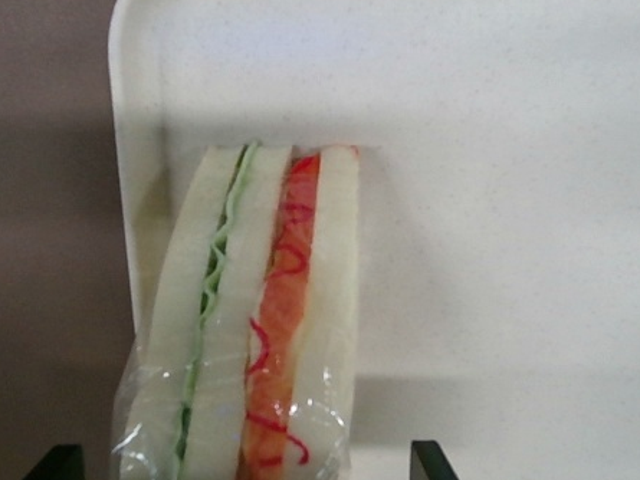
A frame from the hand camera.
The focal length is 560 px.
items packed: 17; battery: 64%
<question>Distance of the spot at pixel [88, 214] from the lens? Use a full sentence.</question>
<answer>The photo places the spot at pixel [88, 214] at a depth of 18.4 centimeters.</answer>
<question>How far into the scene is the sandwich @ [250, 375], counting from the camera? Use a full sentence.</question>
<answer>Along the camera's viewing axis, the sandwich @ [250, 375] is 12.0 centimeters out.</answer>
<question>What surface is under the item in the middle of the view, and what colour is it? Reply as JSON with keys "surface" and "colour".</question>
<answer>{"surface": "tray", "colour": "white"}</answer>
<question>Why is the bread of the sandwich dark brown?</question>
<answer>It isn't; the bread is white.</answer>
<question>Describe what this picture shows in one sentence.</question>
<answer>A sandwich in clear plastic wrap, with green and red fillings between slices of white bread, lies on a pale speckled tray with two dark gripper tips at the bottom edge.</answer>
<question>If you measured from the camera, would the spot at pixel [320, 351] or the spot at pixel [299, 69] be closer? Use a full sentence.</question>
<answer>Looking at the spot at pixel [320, 351] and the spot at pixel [299, 69], the camera sits closer to the spot at pixel [320, 351].</answer>
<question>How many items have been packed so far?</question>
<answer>So far, 17 items have been packed.</answer>
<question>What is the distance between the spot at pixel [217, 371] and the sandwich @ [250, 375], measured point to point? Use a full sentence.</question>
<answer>The 3D distance between the spot at pixel [217, 371] and the sandwich @ [250, 375] comes to 0.7 centimeters.</answer>
